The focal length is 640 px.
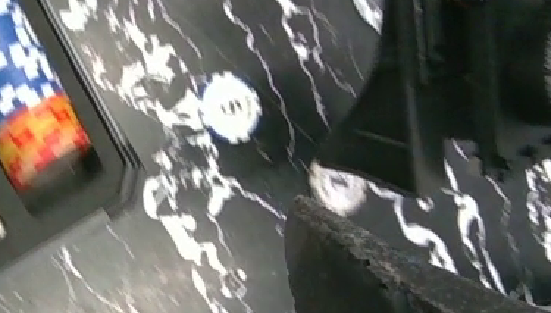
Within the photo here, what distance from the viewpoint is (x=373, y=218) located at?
0.420 meters

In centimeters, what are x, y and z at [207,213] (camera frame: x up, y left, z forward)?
(-3.2, 3.9, 35.8)

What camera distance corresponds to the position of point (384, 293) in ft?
0.319

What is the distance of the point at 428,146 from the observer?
0.302 m

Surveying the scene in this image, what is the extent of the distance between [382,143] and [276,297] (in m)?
0.114

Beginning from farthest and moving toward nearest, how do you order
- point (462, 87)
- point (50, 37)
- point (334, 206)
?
point (334, 206) → point (462, 87) → point (50, 37)

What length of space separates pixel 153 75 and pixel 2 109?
119mm

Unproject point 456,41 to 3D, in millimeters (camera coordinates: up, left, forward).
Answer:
(50, -75, 294)

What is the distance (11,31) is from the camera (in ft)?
0.801

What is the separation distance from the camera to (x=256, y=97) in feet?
1.253

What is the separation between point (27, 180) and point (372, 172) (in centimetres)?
16.9

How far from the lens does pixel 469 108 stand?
306 mm

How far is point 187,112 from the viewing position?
1.176 ft

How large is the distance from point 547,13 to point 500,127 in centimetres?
4.8

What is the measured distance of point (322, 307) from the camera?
0.125 metres

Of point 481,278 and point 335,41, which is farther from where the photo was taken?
point 481,278

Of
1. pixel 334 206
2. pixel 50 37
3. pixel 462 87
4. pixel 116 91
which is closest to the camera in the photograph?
pixel 50 37

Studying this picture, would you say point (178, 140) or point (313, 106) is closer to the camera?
point (178, 140)

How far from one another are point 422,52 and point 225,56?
130mm

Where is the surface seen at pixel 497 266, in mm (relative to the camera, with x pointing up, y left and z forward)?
(-73, -143, 470)

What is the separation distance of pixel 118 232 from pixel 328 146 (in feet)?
0.394

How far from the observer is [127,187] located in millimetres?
280

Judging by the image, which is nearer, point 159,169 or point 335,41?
point 159,169
